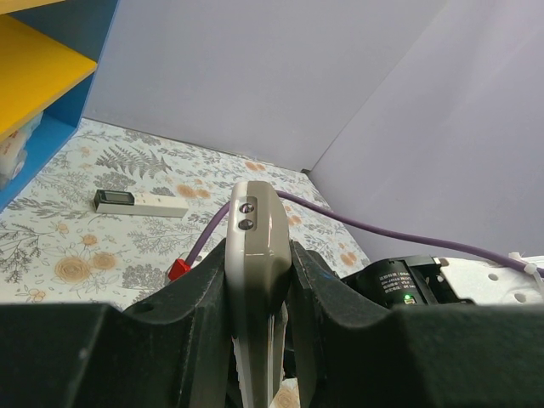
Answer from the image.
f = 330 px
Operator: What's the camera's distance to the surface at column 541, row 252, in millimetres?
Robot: 677 mm from the camera.
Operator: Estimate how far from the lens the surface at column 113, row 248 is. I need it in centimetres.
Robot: Somewhere near 47.0 cm.
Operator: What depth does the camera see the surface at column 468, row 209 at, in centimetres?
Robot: 78.6 cm or so.
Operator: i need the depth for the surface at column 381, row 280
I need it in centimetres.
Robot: Close to 27.1 cm.
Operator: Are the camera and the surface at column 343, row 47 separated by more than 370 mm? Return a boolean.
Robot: True
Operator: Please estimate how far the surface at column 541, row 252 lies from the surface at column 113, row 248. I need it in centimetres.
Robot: I'd say 81.0 cm.
